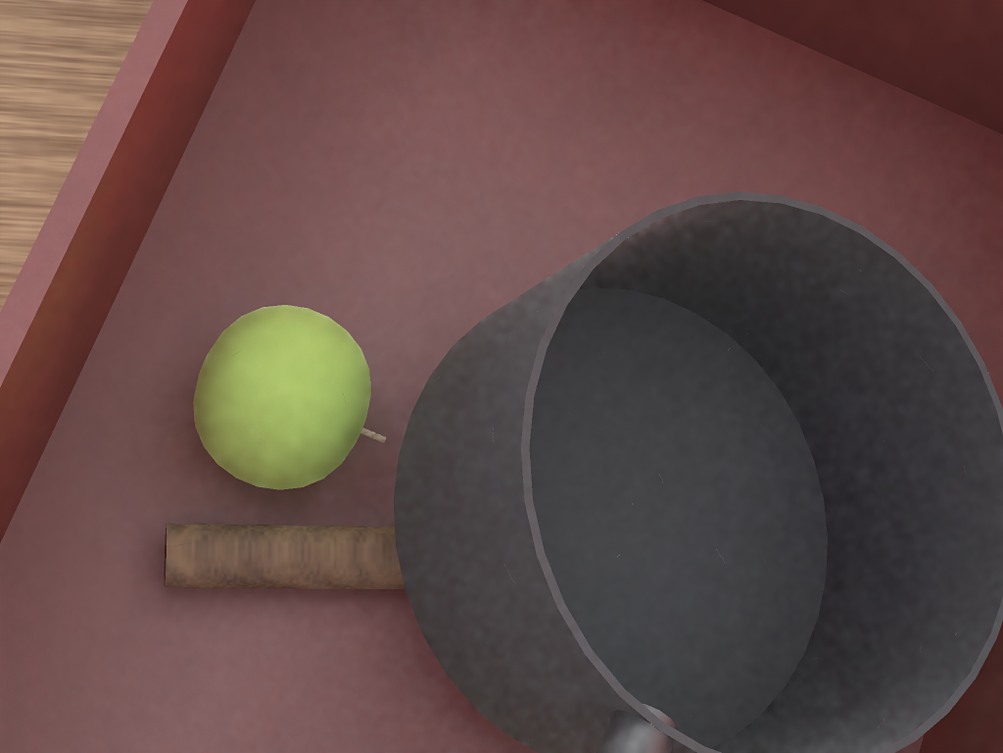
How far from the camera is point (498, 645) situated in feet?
2.10

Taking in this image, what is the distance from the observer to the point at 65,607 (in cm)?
72.9

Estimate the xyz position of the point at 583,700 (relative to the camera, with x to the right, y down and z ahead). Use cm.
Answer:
(2.7, 10.6, 61.5)

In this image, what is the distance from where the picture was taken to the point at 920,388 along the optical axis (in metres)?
0.71

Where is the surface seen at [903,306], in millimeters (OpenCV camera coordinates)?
(149, -26, 693)

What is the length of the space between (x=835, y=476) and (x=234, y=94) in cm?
30.0

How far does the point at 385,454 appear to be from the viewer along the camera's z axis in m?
0.77

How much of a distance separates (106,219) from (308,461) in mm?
122

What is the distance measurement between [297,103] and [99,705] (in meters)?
0.27

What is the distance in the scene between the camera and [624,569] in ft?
2.39

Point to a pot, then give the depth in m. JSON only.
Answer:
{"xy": [710, 494], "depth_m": 0.752}

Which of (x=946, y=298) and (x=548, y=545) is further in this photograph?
(x=946, y=298)

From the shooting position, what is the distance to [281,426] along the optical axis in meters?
0.70

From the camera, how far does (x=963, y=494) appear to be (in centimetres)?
69.9

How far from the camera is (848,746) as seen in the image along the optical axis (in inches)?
25.59

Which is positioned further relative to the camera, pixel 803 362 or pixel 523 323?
pixel 803 362

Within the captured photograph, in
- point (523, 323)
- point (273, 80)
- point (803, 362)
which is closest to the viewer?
point (523, 323)
